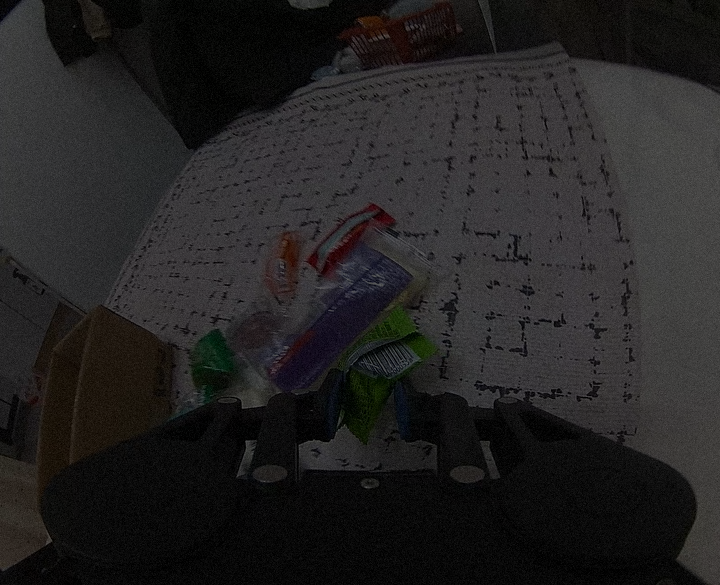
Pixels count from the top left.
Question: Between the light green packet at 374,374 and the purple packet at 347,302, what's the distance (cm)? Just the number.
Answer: 7.1

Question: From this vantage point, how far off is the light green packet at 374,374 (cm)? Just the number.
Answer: 12.9

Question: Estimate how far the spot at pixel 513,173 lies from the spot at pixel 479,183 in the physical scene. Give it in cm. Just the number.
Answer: 2.9

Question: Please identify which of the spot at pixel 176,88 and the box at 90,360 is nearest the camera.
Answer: box at 90,360

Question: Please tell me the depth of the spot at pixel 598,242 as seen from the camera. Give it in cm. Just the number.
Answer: 17.9

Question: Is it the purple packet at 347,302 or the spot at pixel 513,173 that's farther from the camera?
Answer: spot at pixel 513,173

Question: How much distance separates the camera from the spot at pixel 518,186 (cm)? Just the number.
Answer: 22.1

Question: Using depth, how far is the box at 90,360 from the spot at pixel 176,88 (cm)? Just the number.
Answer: 48.5

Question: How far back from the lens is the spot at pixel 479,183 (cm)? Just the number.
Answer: 23.5

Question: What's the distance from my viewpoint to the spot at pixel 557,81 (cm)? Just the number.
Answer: 25.8

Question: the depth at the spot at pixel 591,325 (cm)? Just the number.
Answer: 16.1

